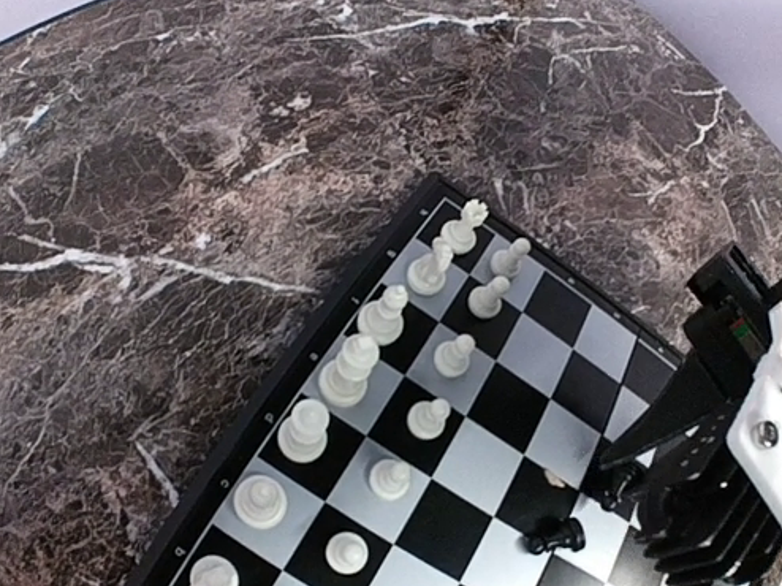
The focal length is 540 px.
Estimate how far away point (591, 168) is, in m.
0.346
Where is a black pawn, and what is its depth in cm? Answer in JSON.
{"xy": [567, 536], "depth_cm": 21.7}
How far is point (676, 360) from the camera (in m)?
0.290
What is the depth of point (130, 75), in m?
0.254
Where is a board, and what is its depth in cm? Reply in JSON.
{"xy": [567, 369], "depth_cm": 26.0}
